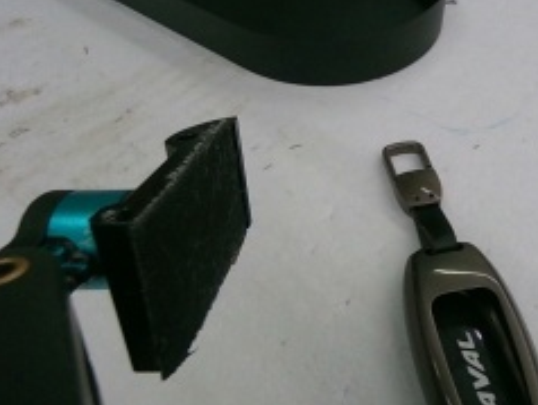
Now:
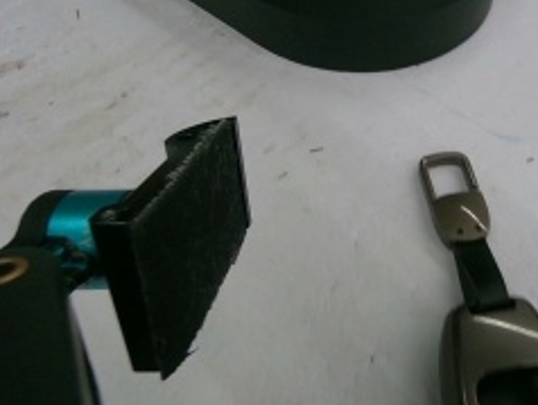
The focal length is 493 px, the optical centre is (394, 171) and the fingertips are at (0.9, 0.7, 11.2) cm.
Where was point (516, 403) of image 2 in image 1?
[468, 327]
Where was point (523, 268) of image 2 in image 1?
[472, 227]
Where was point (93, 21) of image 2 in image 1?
[100, 55]
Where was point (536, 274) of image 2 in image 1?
[484, 232]
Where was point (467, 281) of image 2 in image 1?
[424, 234]
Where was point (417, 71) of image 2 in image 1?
[378, 83]
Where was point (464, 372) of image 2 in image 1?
[422, 296]
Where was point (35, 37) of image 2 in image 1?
[49, 69]
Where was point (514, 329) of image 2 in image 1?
[463, 265]
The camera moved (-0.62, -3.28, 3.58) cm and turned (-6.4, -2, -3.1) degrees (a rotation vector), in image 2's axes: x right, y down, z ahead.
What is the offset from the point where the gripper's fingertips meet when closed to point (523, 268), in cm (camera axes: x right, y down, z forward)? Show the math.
In image 1: (472, 227)
Lens distortion: small
With the camera's turn undone = (472, 227) rotated by (6.4, 2, 3.1) degrees = (487, 176)
Parallax in y = 176 - 268 = -92 px
Pixels from centre = 176 - 171 = 5 px
Depth = (focal length · move down - pixels from centre · move ahead) / parallax = (493 · (-3.28) - 5 · 3.58) / (-92) = (-1617.04 - 17.9) / (-92) = -1634.94 / (-92) = 17.8 cm
Right of the camera = (x - centre x) · depth / focal length = (523 - 394) · 17.8 / 493 = 4.7 cm
Down from the camera = (y - centre y) · depth / focal length = (268 - 171) · 17.8 / 493 = 3.5 cm
Offset = (right, down, depth) - fingertips = (4.7, 3.5, 17.8) - (0.9, 0.7, 11.2) = (3.8, 2.8, 6.6) cm
Would closing now pinch that exact spot? no
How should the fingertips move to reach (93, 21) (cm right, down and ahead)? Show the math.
In image 1: (100, 55)
Lens distortion: small
With the camera's turn undone = (100, 55) rotated by (6.4, 2, 3.1) degrees = (121, -18)
Parallax in y = -18 - 21 = -39 px
Pixels from centre = -18 - 171 = -189 px
Depth = (focal length · move down - pixels from centre · move ahead) / parallax = (493 · (-3.28) - (-189) · 3.58) / (-39) = (-1617.04 - (-676.62)) / (-39) = -940.42 / (-39) = 24.1 cm
Right of the camera = (x - centre x) · depth / focal length = (93 - 394) · 24.1 / 493 = -14.7 cm
Down from the camera = (y - centre y) · depth / focal length = (21 - 171) · 24.1 / 493 = -7.3 cm
Offset = (right, down, depth) - fingertips = (-14.7, -7.3, 24.1) - (0.9, 0.7, 11.2) = (-15.6, -8.0, 12.9) cm
Would closing now pinch that exact spot? no
